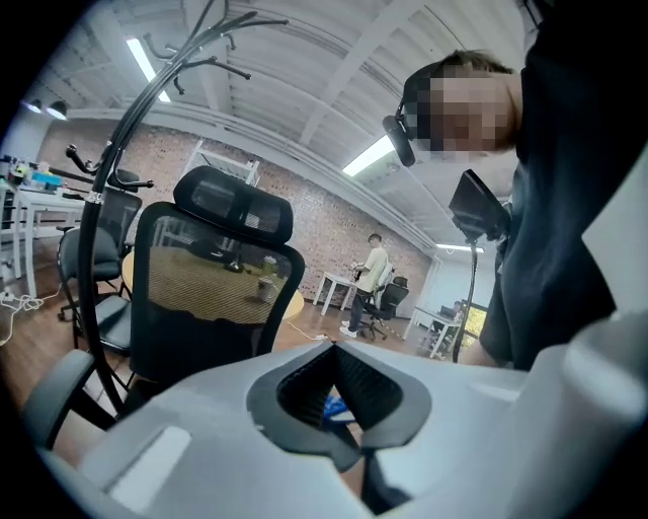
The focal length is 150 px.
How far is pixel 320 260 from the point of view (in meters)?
3.184

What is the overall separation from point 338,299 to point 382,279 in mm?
1323

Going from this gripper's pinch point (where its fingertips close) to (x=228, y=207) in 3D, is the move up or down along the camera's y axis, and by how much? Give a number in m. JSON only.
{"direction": "up", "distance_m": 0.216}

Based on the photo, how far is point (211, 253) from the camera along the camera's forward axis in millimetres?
360

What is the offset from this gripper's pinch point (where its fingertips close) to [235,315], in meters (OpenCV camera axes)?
(-0.282, 0.097, 0.286)

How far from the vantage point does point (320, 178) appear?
9.260 feet

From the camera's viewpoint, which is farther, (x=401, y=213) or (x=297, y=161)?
(x=401, y=213)

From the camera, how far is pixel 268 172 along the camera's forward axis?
8.178ft

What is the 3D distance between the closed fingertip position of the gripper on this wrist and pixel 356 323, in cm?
240.7

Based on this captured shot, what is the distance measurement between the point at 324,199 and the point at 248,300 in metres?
2.984

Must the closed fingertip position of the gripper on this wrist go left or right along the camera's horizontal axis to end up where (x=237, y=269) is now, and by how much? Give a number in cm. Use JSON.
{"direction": "left", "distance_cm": 27.2}

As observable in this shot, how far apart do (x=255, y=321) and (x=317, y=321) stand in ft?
6.949

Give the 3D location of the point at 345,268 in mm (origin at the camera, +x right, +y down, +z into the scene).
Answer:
(391, 80, 3455)

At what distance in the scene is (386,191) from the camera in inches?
116.91

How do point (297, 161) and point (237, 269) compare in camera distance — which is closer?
point (237, 269)

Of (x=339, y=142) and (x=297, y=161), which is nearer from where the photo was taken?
(x=339, y=142)

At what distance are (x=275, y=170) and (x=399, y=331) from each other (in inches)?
165.66

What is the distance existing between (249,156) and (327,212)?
1866 mm

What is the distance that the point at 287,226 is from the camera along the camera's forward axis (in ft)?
1.481

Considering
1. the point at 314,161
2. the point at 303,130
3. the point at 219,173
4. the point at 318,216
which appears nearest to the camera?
the point at 219,173

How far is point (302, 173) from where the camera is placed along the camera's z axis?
8.744ft

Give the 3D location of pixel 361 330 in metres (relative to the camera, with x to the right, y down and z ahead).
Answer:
(0.603, 1.202, 2.603)

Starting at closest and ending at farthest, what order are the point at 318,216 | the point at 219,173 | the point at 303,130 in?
1. the point at 219,173
2. the point at 303,130
3. the point at 318,216

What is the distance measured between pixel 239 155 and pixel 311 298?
10.380 ft

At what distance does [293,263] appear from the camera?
50.0 cm

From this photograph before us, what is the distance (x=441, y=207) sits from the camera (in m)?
2.648

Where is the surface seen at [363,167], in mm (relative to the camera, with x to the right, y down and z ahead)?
(483, -1328, 1854)
